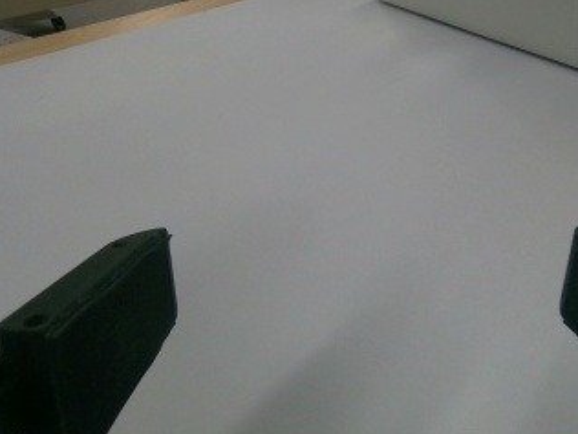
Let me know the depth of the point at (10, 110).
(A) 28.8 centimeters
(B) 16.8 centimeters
(A)
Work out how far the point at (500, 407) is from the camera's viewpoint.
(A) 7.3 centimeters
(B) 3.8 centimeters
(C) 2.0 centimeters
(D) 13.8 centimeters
(D)
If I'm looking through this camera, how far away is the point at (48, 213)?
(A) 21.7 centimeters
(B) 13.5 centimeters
(A)
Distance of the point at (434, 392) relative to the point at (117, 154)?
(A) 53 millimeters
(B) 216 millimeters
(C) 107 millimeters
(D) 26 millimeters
(B)
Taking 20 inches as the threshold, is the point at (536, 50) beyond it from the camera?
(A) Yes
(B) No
(B)
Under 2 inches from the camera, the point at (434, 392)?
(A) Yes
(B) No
(B)
